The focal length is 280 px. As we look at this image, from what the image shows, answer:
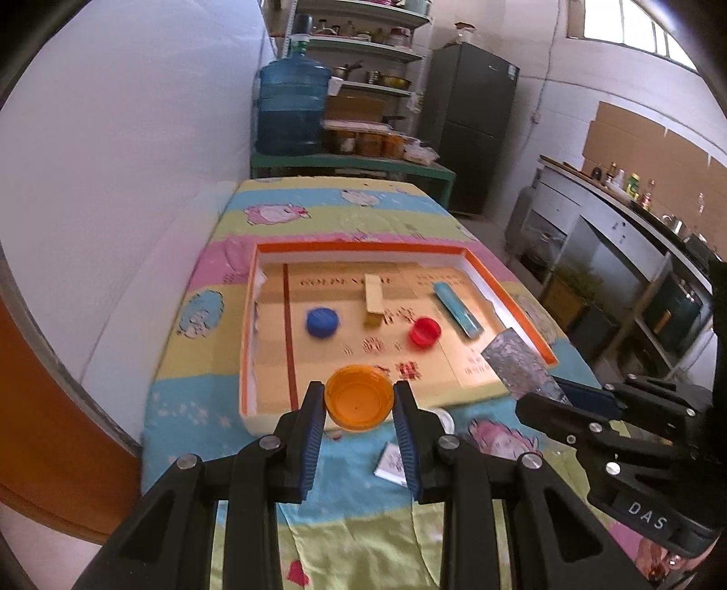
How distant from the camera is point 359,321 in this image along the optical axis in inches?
11.13

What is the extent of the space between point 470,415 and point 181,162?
0.425 metres

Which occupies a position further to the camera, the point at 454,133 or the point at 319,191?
the point at 454,133

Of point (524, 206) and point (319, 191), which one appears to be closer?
point (319, 191)

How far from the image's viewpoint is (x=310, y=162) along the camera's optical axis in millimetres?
884

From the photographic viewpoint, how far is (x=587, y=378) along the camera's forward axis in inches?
10.66

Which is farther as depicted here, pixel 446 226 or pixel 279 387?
pixel 446 226

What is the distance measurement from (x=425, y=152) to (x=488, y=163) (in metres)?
1.312

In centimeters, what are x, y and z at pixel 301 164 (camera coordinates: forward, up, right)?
(88.4, 54.6, -21.0)

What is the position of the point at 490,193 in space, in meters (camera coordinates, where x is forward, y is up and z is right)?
(2.132, 1.108, 1.170)

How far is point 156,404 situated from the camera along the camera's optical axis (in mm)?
182

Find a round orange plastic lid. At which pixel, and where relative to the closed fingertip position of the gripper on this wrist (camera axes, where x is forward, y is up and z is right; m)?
[359, 403], offset (-0.009, -0.004, 0.000)

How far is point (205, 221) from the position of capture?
0.384m

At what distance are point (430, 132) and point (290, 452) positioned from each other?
90.21 inches

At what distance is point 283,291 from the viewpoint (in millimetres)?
302

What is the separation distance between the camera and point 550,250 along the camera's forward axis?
130.9 cm

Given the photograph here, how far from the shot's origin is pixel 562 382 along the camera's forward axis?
0.129m

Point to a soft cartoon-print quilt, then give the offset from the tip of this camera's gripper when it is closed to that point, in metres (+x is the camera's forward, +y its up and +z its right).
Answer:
(191, 400), offset (0.063, -0.034, -0.139)

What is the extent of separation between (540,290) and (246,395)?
156.6 centimetres
